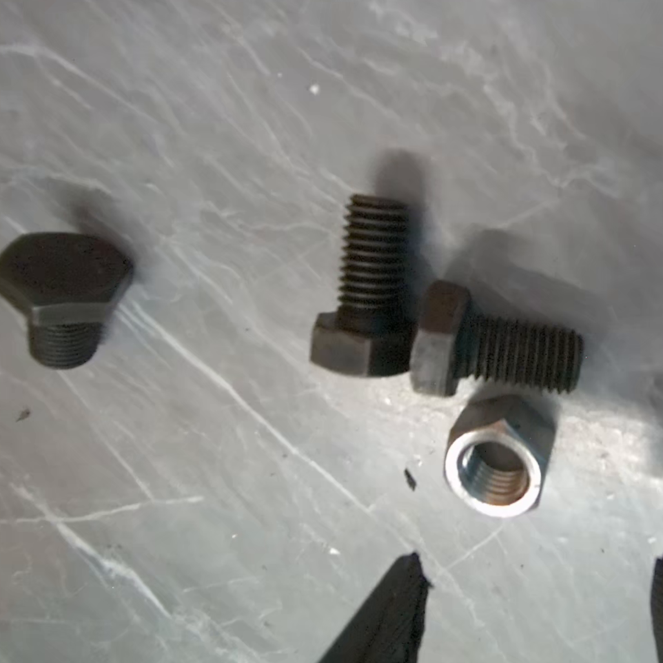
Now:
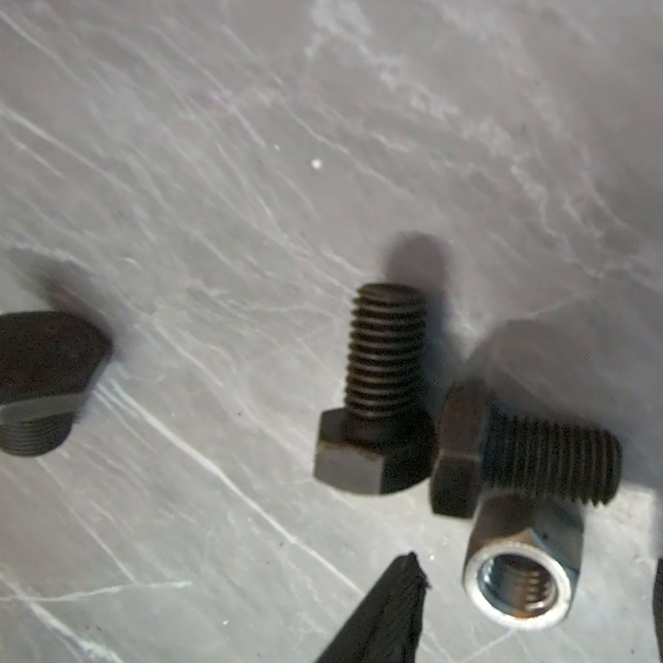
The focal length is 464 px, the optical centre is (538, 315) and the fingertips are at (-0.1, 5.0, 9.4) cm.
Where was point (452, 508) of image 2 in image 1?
[432, 389]
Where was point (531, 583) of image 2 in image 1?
[505, 476]
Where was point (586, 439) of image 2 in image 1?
[551, 333]
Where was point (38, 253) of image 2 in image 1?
[70, 182]
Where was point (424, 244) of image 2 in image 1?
[408, 160]
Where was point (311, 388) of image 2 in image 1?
[311, 302]
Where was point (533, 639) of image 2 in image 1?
[511, 541]
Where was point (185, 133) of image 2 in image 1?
[200, 64]
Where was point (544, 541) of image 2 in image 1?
[516, 431]
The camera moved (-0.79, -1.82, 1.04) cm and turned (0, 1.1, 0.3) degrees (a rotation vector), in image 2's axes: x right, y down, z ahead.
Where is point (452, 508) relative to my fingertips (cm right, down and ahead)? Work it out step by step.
Same point in image 1: (432, 389)
Lens distortion: small
Corrected for the turn = (432, 389) rotated by (0, -1.1, -0.3) degrees = (423, 390)
Shift in y = 390 - 508 = -118 px
Pixels from centre = 390 - 315 = 75 px
Depth = (focal length · move down - pixels from centre · move ahead) / shift = (464 · (-1.82) - 75 · 1.04) / (-118) = (-844.48 - 78) / (-118) = -922.48 / (-118) = 7.8 cm
Right of the camera ≈ -1.4 cm
Down from the camera ≈ 3.0 cm
Offset = (right, down, depth) - fingertips = (-1.4, 3.0, 7.8) - (-0.1, 5.0, 9.4) = (-1.3, -2.0, -1.6) cm
If I closed now, would that point be between the fingertips? no
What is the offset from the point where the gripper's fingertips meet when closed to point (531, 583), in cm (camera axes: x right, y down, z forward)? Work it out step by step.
Same point in image 1: (505, 476)
Lens distortion: small
Corrected for the turn = (505, 476) rotated by (0, -1.1, -0.3) degrees = (497, 476)
Shift in y = 476 - 583 = -107 px
Pixels from centre = 476 - 315 = 161 px
Depth = (focal length · move down - pixels from centre · move ahead) / shift = (464 · (-1.82) - 161 · 1.04) / (-107) = (-844.48 - 167.44) / (-107) = -1011.92 / (-107) = 9.5 cm
Right of the camera ≈ -0.1 cm
Down from the camera ≈ 5.1 cm
Offset = (right, down, depth) - fingertips = (-0.1, 5.1, 9.5) - (-0.1, 5.0, 9.4) = (0.0, 0.1, 0.1) cm
If I closed now, would that point be between the fingertips? yes
